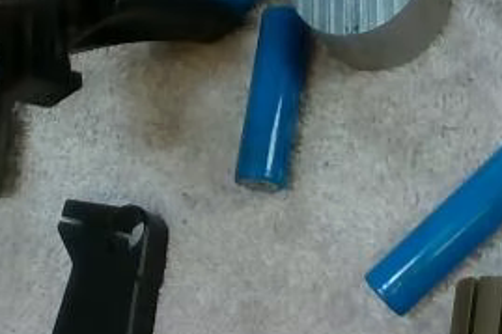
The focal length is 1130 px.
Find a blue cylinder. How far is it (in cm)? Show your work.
Pixel: (499, 189)
Edge pixels: (437, 207), (475, 247)
Apparent span = sqrt((475 - 437)^2 + (247 - 207)^2) = 55 px
Real span ≈ 1.7 cm
Depth = focal length * real span / apparent span = 1130 * 1.7 / 55 = 34.9 cm
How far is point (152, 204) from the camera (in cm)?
41.7
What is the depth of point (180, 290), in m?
0.400
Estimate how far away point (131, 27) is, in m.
0.376
